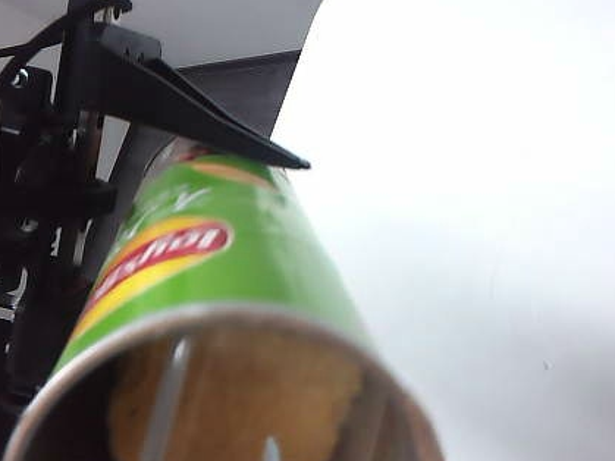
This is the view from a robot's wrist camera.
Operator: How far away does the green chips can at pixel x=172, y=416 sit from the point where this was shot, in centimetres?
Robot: 13.3 centimetres.
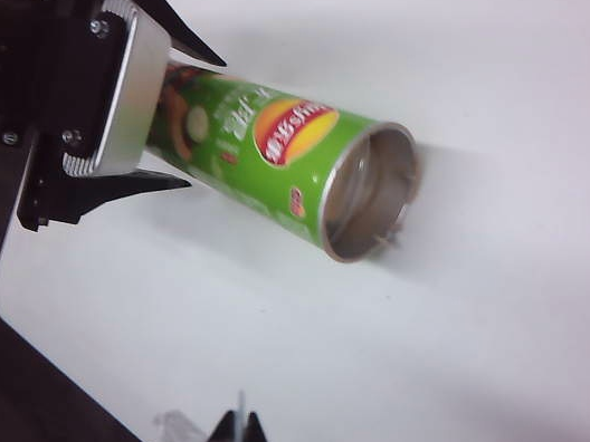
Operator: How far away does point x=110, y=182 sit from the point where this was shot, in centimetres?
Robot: 28.2 centimetres.
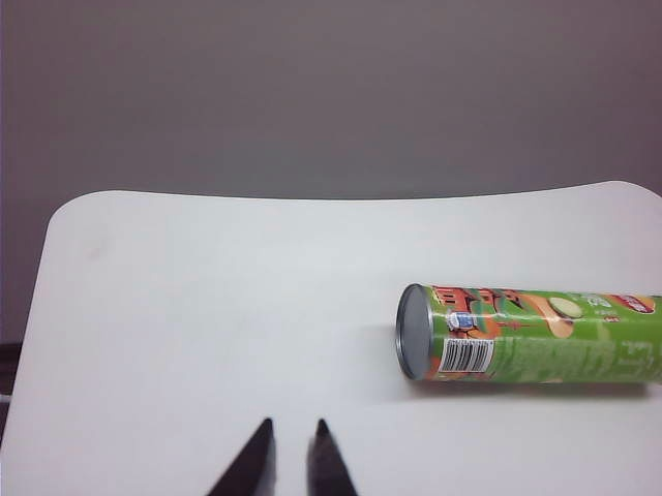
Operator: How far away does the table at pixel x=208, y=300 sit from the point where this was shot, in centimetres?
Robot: 36.4 centimetres.
